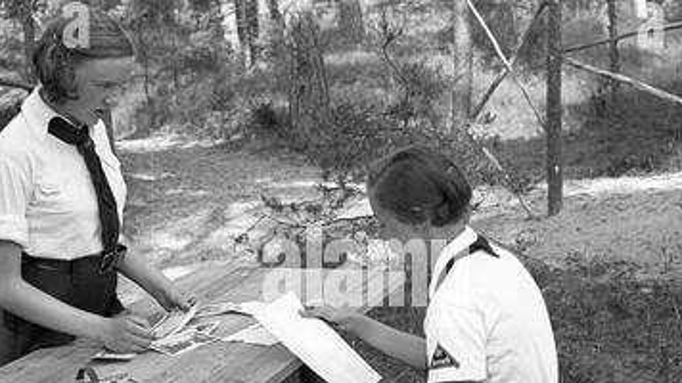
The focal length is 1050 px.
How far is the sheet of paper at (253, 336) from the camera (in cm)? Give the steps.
Edge pixels: (225, 337), (278, 342)
True size ≈ 14.4 cm
Size in pixels = √((278 - 225)² + (342 - 337)²) = 53 px
Depth = focal length · true size / size in pixels = 1050 · 14.4 / 53 = 285.3 cm
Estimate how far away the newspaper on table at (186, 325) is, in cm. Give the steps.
Edge pixels: (155, 329), (232, 306)
True size ≈ 22.6 cm
Size in pixels = √((232 - 155)² + (329 - 306)²) = 80 px
Depth = focal length · true size / size in pixels = 1050 · 22.6 / 80 = 296.6 cm
